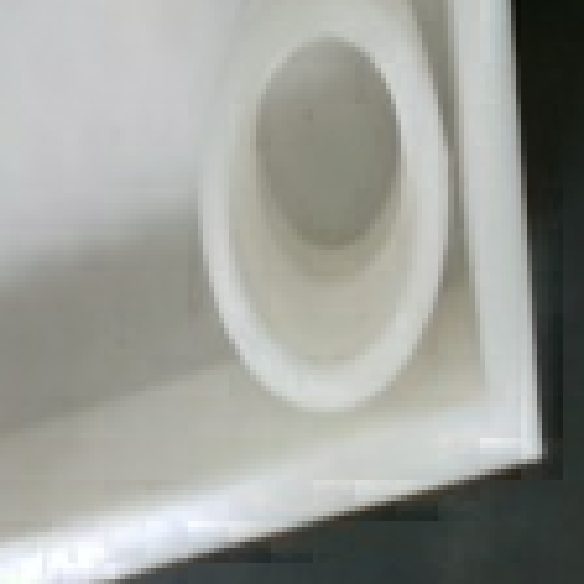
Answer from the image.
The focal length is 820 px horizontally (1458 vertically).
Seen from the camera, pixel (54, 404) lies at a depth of 0.147 meters.
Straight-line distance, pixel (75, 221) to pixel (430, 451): 0.065 meters.
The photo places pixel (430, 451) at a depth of 0.115 meters.
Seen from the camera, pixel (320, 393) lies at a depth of 0.115 meters.
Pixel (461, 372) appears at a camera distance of 0.118 meters.
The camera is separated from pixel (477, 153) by 0.111 meters.
